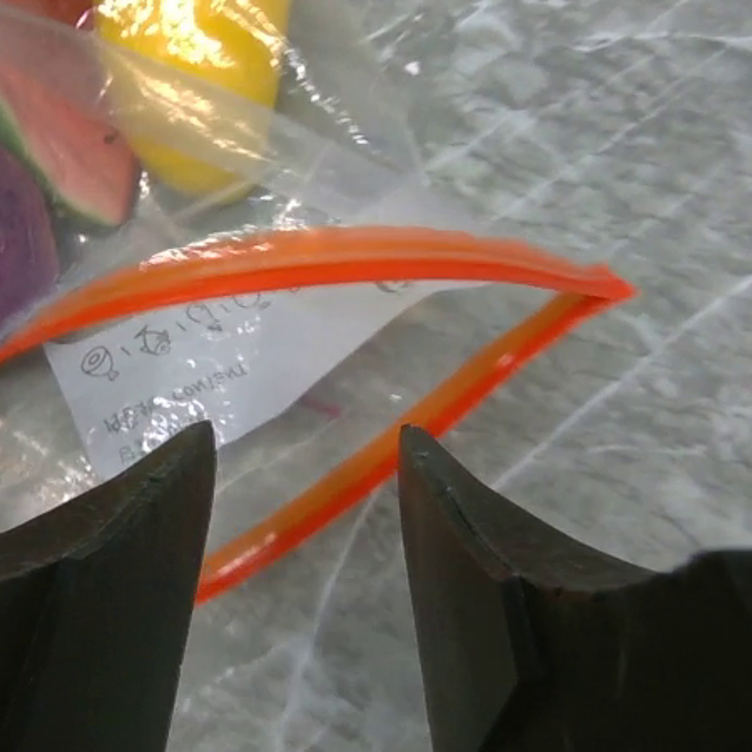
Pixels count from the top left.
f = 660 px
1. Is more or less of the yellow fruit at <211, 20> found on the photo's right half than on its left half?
less
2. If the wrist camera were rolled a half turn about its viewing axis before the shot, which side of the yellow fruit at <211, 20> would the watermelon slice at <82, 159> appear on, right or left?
right
